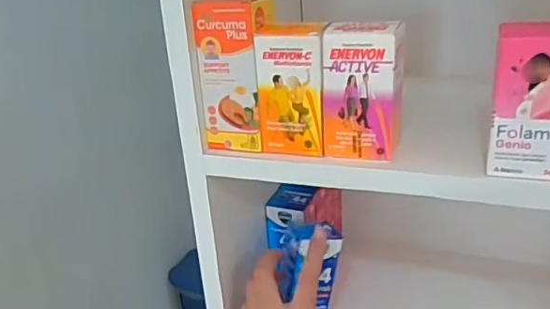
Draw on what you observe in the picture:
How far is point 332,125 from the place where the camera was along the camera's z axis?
380mm

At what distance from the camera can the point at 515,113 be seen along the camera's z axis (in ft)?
1.07

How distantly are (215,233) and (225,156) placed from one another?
7.2 centimetres

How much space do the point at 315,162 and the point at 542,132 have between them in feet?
0.49

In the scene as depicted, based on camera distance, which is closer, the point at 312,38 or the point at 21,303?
the point at 312,38

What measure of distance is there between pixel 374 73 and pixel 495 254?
0.34 m

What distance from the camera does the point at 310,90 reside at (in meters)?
0.38

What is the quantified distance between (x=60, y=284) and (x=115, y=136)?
0.47 meters

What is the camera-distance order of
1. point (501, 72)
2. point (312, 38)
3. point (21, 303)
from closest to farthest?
point (501, 72) → point (312, 38) → point (21, 303)

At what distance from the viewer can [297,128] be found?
38.9 cm

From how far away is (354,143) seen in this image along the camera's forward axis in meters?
0.38

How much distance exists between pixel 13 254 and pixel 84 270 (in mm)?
267

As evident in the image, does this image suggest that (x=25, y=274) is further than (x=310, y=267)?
Yes

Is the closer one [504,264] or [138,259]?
[504,264]

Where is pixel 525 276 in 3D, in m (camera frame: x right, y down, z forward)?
(0.271, 0.132, 0.573)

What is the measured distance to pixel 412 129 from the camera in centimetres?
56.8

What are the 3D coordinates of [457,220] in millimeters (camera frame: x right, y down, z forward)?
(214, 77, 622)

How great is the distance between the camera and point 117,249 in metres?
1.70

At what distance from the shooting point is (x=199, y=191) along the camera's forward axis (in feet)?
1.41

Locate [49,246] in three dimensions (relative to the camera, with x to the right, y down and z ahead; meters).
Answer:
(-0.633, 0.257, 1.465)

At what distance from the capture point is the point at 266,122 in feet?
1.29

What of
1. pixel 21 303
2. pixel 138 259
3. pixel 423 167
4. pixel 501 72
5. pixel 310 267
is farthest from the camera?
pixel 138 259

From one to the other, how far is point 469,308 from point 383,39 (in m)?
0.33
